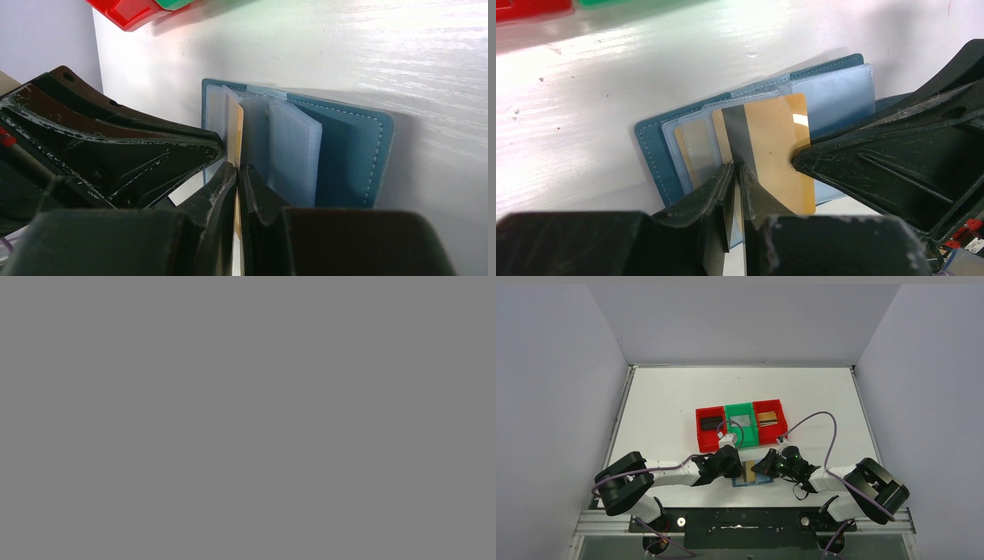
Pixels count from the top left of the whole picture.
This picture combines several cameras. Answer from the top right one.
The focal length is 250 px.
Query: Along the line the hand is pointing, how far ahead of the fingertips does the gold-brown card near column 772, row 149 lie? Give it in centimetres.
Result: I'd say 1 cm.
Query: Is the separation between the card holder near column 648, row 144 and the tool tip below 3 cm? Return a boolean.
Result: False
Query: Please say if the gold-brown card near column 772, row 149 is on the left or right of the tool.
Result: From what I can see, right.
